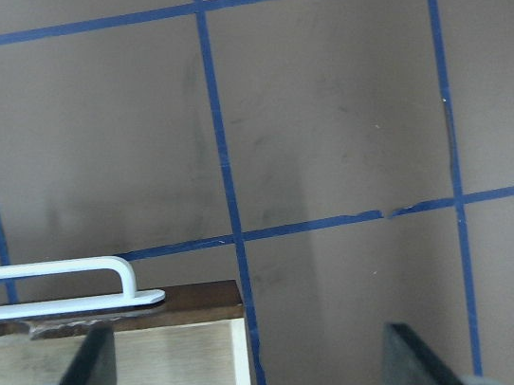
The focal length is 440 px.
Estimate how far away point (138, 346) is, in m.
0.341
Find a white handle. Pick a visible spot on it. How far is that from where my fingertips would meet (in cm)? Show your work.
Where the fingertips would meet: pixel (245, 334), depth ~ 16.0 cm
White handle: pixel (131, 298), depth ~ 31.2 cm
Ahead = object depth - fingertip depth = 31.2 - 16.0 = 15.2 cm
Right of the fingertips ~ -7.1 cm
Down from the fingertips ~ 3.1 cm
Total distance = sqrt(ahead**2 + right**2 + down**2) = sqrt(15.2**2 + (-7.1)**2 + 3.1**2) = 17.1 cm
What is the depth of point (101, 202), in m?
0.460
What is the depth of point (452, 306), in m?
0.479
